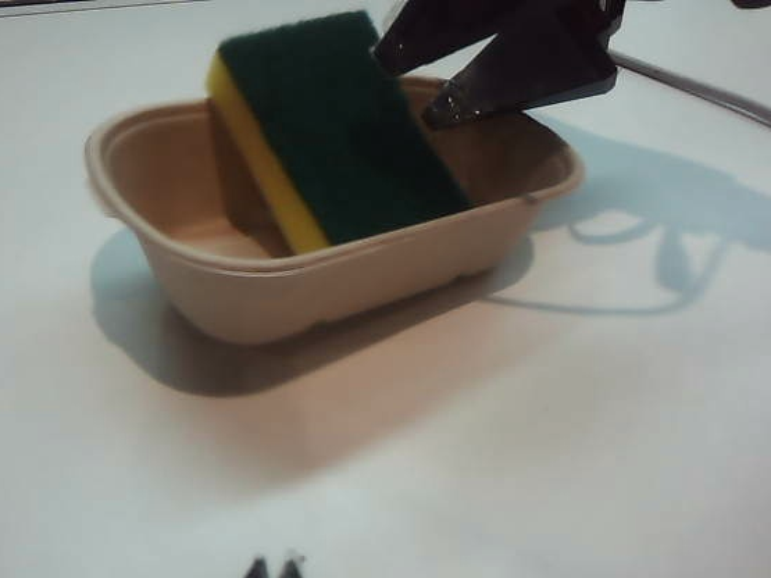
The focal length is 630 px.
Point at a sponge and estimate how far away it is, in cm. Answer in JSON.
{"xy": [341, 159], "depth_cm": 24.5}
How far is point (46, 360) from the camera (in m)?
0.23
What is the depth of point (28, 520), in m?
0.19
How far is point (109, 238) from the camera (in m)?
0.28
